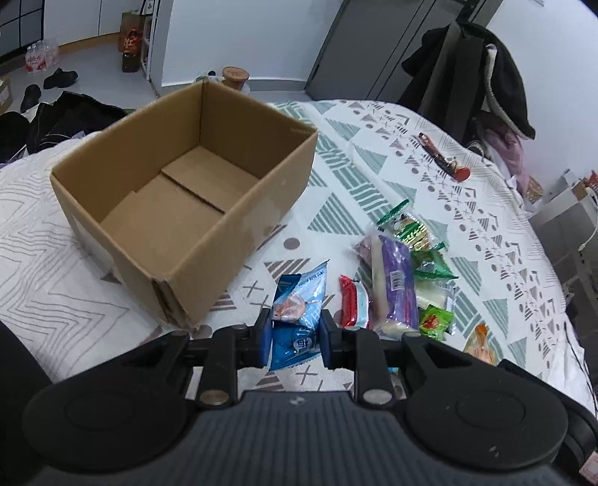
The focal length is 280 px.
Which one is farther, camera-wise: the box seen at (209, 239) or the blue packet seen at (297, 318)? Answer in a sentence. Checking the box seen at (209, 239) against the blue packet seen at (297, 318), the farther from the camera turns out to be the box.
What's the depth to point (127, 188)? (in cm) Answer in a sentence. Along the camera's viewing axis, point (127, 188) is 24.7 centimeters out.
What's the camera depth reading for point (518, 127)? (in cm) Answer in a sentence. The range from the camera to point (518, 127) is 57.0 centimeters.
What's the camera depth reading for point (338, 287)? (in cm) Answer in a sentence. The range from the camera to point (338, 287) is 27.4 centimeters.
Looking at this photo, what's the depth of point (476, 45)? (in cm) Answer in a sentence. By my estimate, point (476, 45) is 44.1 centimeters from the camera.
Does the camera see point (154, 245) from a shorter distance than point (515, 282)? Yep
